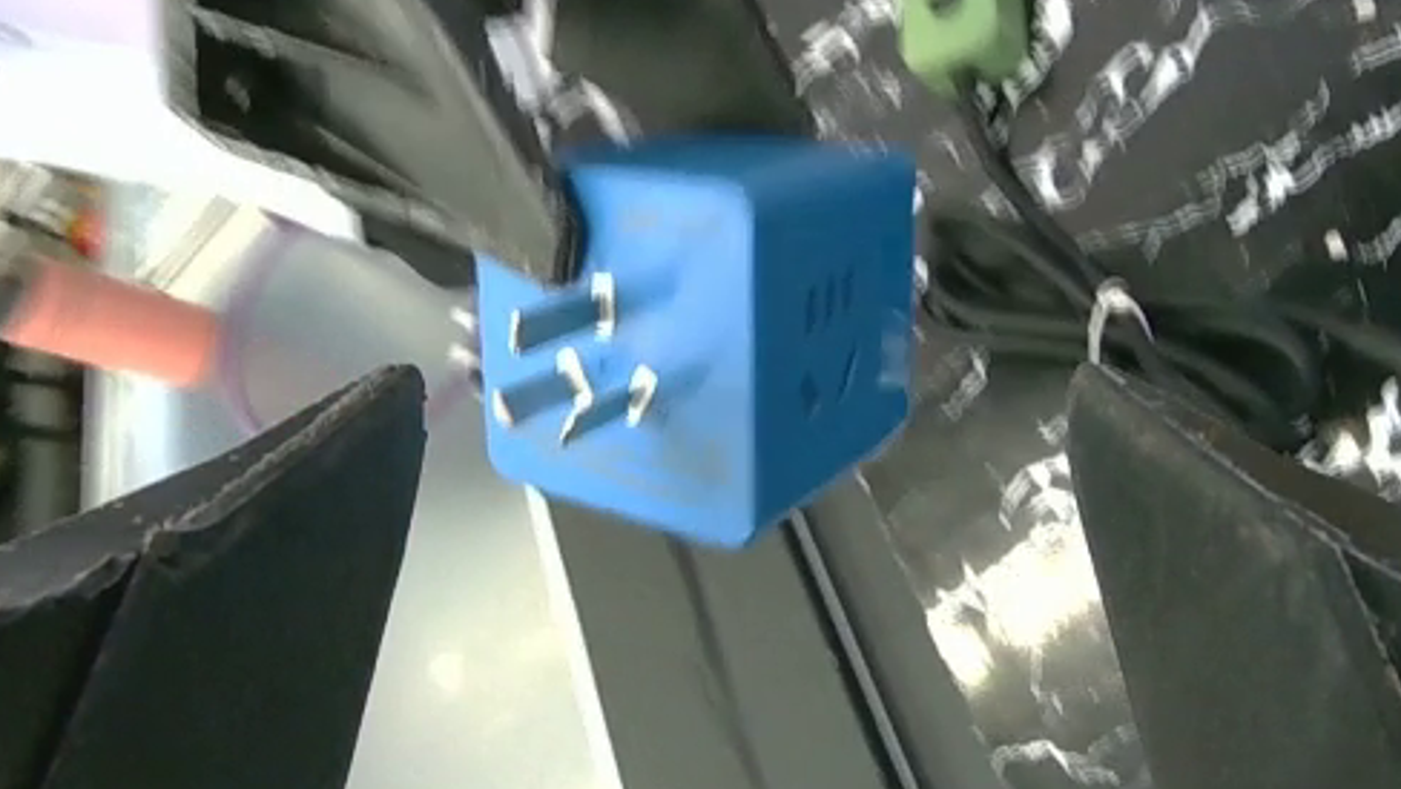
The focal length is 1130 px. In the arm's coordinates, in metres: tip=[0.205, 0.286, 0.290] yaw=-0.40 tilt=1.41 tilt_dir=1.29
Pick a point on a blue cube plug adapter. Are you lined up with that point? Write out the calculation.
Blue cube plug adapter: pixel (681, 391)
Where the gripper would land, going straight down: (1285, 647)
Error right in the picture: about -0.024 m
Error up in the picture: about 0.010 m
Picture right, in the arm's axes = (cos(yaw), sin(yaw)) = (cos(-0.40), sin(-0.40)) = (0.921, -0.389)
Picture up, in the arm's axes = (-sin(yaw), cos(yaw)) = (0.389, 0.921)
Move = error right * picture right + error up * picture up = -0.024 * (0.921, -0.389) + 0.010 * (0.389, 0.921) = (-0.018, 0.019) m
Target = tip + move = (0.205, 0.286) + (-0.018, 0.019) = (0.187, 0.305) m
Distance to move = sqrt((-0.018)^2 + 0.019^2) = 0.026 m
Lined up (within 0.02 m)? 0.026 >= 0.02, so no
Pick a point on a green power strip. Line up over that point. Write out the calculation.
Green power strip: pixel (963, 24)
Where the gripper would land, going straight down: (1285, 647)
Error right in the picture: about -0.065 m
Error up in the picture: about 0.252 m
Picture right, in the arm's axes = (cos(yaw), sin(yaw)) = (cos(-0.40), sin(-0.40)) = (0.921, -0.389)
Picture up, in the arm's axes = (-sin(yaw), cos(yaw)) = (0.389, 0.921)
Move = error right * picture right + error up * picture up = -0.065 * (0.921, -0.389) + 0.252 * (0.389, 0.921) = (0.038, 0.257) m
Target = tip + move = (0.205, 0.286) + (0.038, 0.257) = (0.243, 0.543) m
Distance to move = sqrt(0.038^2 + 0.257^2) = 0.260 m
Lined up before the move (within 0.02 m)? 0.260 >= 0.02, so no
